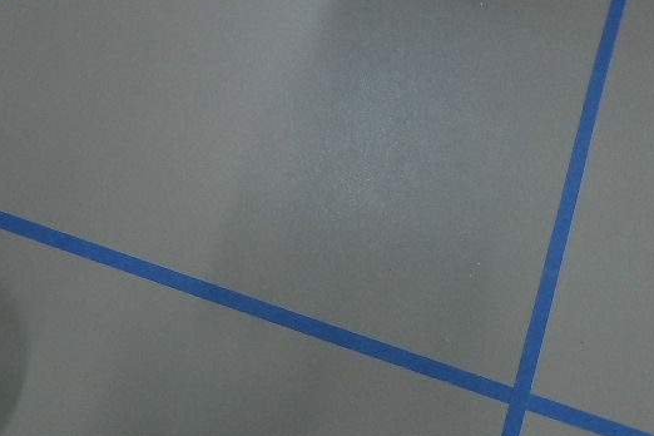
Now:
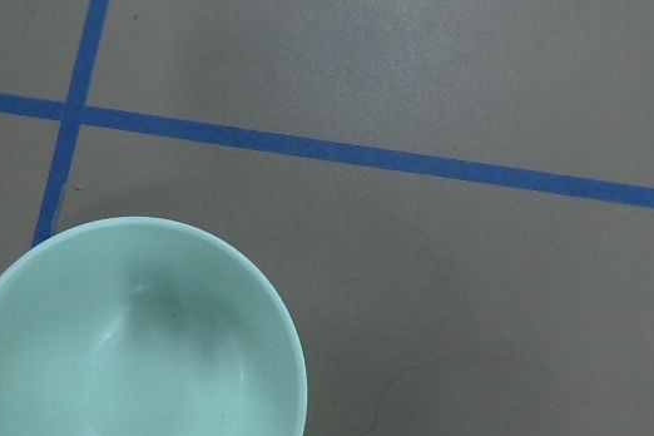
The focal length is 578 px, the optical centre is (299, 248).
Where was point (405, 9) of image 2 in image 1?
[179, 146]
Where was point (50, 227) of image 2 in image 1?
out of view
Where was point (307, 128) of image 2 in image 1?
[73, 228]
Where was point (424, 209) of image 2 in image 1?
[150, 314]
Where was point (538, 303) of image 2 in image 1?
[223, 410]
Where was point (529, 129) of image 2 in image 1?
[254, 263]
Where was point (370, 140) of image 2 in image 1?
[121, 248]
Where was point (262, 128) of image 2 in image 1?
[36, 221]
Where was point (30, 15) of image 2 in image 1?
out of view
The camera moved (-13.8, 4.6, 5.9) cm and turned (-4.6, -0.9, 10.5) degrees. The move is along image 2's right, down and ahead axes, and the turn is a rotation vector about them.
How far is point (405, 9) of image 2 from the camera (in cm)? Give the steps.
Same point in image 1: (179, 146)
Lens distortion: small
Without the rotation = (179, 146) rotated by (4.6, 0.9, -10.5) degrees = (166, 121)
Shift in x = 166 − 405 = -239 px
Pixels from centre = 166 − 299 = -133 px
Depth = (focal length × move right − pixels from centre × move ahead) ÷ shift = (578 × (-13.8) − (-133) × 5.9) ÷ (-239) = (-7976.4 − (-784.7)) ÷ (-239) = -7191.7 ÷ (-239) = 30.1 cm
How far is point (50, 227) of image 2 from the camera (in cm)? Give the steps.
Same point in image 1: out of view, so can't triangulate
Estimated depth ≈ 28.6 cm
